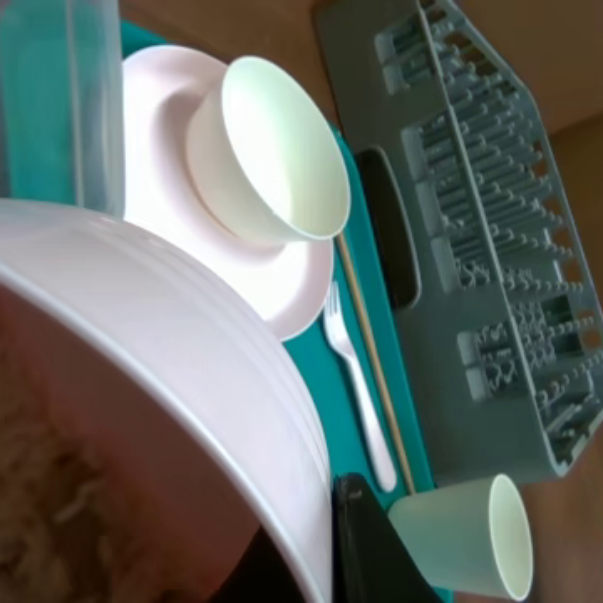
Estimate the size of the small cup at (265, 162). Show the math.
Real size ≈ 10.3 cm
Edges: (226, 74), (300, 240)
Size in the image = √((300 − 226)² + (240 − 74)²) = 182 px
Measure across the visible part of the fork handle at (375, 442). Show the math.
Real size ≈ 10.1 cm
Edges: (349, 358), (390, 489)
Size in the image = √((390 − 349)² + (489 − 358)²) = 137 px
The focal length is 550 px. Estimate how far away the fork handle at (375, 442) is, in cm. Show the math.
Depth = focal length × real size / size in the image = 550 × 10.1 / 137 = 40.5 cm
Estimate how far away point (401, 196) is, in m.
0.49
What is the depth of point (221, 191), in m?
0.31
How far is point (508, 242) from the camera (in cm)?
57.3
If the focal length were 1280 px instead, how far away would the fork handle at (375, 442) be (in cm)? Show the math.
Depth = focal length × real size / size in the image = 1280 × 10.1 / 137 = 94.4 cm
